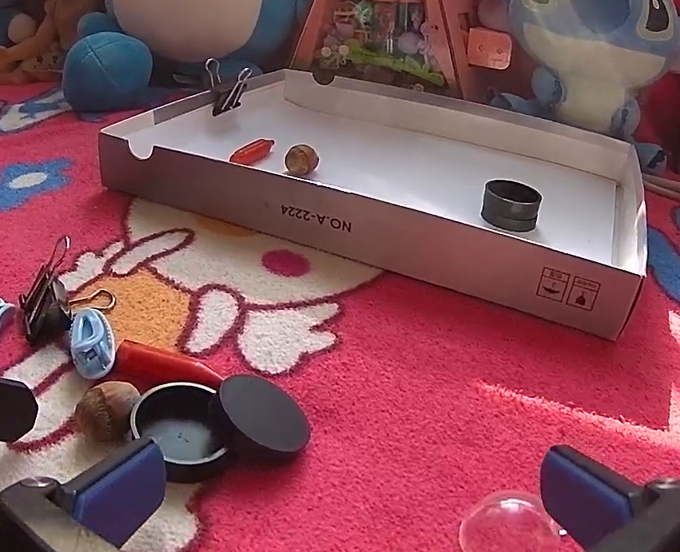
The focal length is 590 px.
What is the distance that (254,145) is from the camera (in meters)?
0.378

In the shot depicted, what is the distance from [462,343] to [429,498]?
0.266 ft

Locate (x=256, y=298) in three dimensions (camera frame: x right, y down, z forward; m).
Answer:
(-0.036, 0.009, 0.252)

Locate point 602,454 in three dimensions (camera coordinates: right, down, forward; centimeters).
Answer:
(9.1, 6.2, 18.7)

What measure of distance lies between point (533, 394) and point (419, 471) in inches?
2.39

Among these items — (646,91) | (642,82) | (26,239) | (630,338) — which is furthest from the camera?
(646,91)

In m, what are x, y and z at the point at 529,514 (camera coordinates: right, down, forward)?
(0.057, 0.072, 0.164)

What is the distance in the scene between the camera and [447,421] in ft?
0.658

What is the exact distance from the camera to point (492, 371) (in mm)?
224

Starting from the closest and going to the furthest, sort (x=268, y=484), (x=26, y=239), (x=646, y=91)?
(x=268, y=484) < (x=26, y=239) < (x=646, y=91)

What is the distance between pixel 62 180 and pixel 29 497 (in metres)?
0.316

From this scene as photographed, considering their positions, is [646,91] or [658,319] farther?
[646,91]

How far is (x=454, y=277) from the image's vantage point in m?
0.265

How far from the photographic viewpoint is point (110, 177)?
0.333m

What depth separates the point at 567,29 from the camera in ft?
1.369

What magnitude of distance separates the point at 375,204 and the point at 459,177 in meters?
0.143

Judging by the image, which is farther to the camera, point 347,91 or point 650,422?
point 347,91

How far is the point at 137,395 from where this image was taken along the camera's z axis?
179 millimetres

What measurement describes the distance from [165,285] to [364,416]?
0.111m

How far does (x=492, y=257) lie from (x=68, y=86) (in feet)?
1.286

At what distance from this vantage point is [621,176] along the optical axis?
1.350 feet

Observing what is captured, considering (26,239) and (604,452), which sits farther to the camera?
(26,239)

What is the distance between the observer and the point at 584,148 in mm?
421
